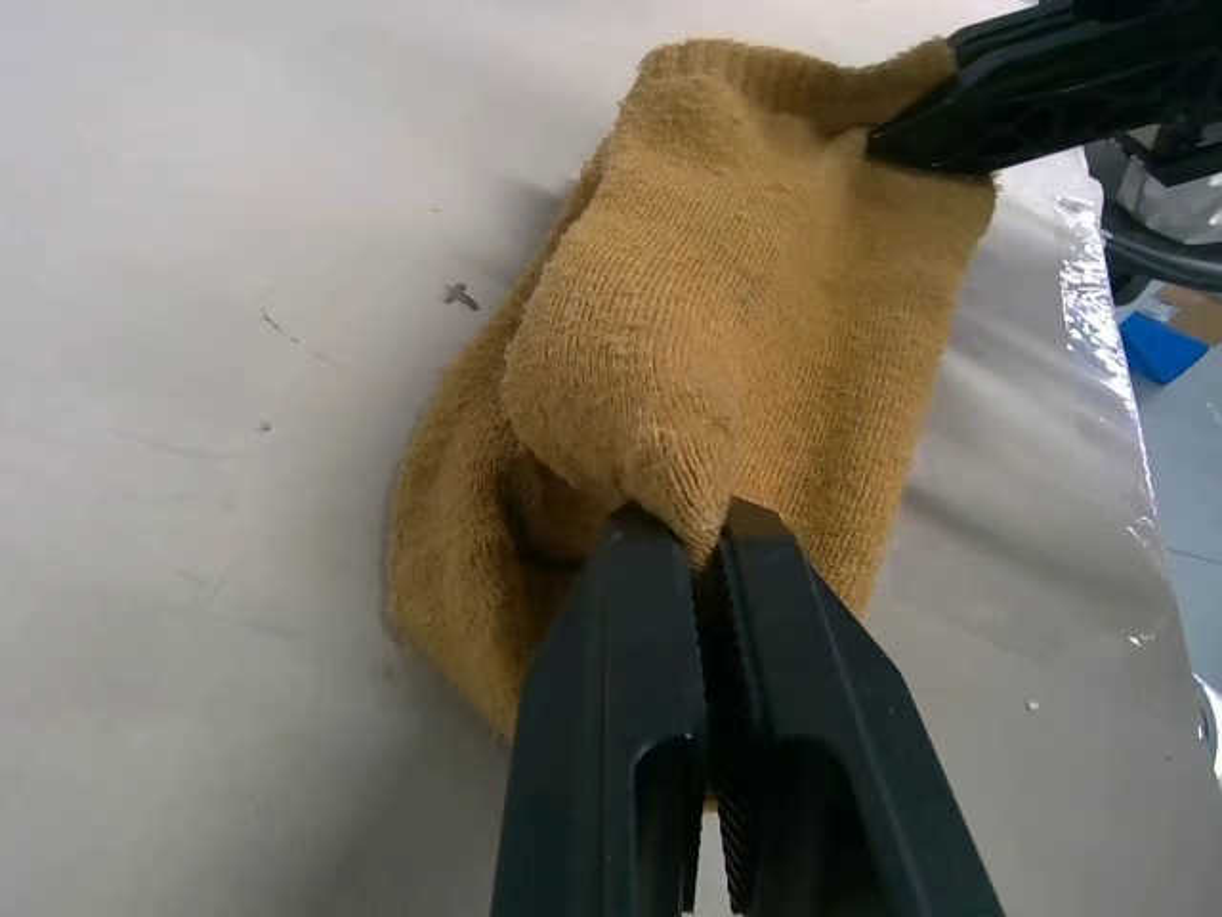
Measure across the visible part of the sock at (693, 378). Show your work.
True size ≈ 8.3 cm
Edges: (493, 315), (915, 448)
Size in the image = √((915 - 493)² + (448 - 315)²) = 442 px
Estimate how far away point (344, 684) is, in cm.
10.5
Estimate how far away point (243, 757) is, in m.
0.097
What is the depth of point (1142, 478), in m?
0.191
